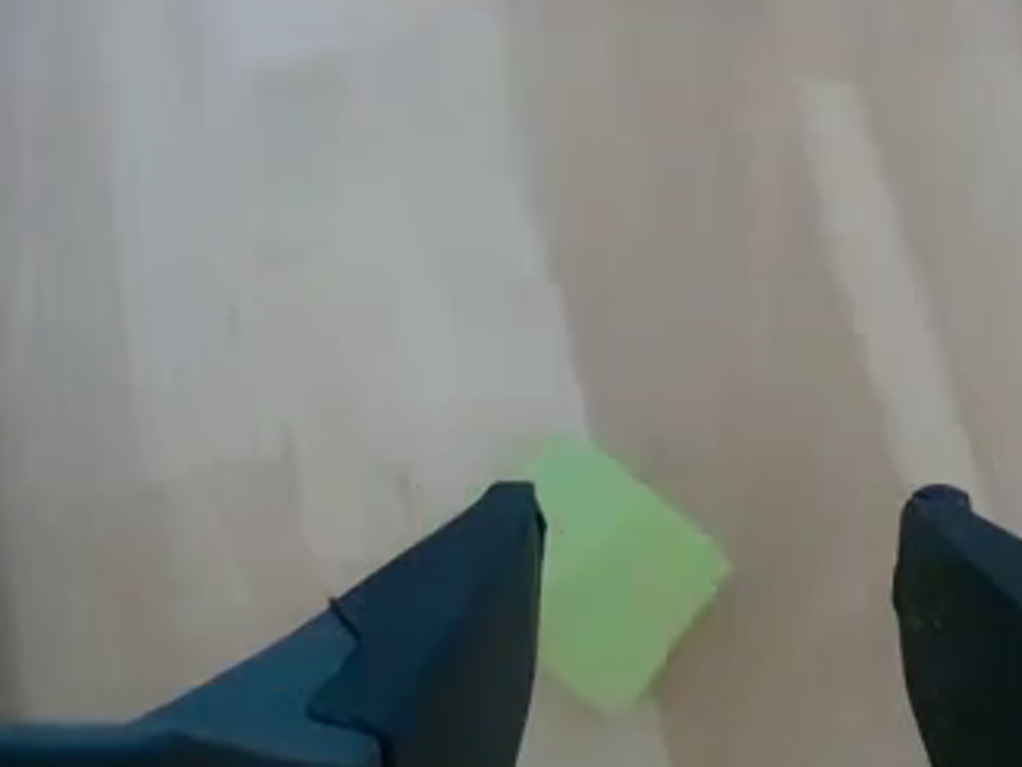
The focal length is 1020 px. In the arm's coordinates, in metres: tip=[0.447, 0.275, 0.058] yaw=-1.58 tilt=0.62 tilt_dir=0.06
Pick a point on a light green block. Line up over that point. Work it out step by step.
Light green block: at (633, 576)
Going straight down, the gripper lands at: (706, 565)
Offset right in the image ≈ -0.011 m
Offset up in the image ≈ -0.001 m
Image right, in the arm's axes = (cos(yaw), sin(yaw)) = (cos(-1.58), sin(-1.58)) = (-0.009, -1.000)
Image up, in the arm's axes = (-sin(yaw), cos(yaw)) = (1.000, -0.009)
Move = offset right × image right + offset up × image up = -0.011 × (-0.009, -1.000) + (-0.001) × (1.000, -0.009) = (-0.001, 0.011) m
New position = tip + move = (0.447, 0.275) + (-0.001, 0.011) = (0.446, 0.286) m
Distance to move = √((-0.001)² + 0.011²) = 0.011 m
Lined up already (within 0.02 m)? 0.011 < 0.02, so yes
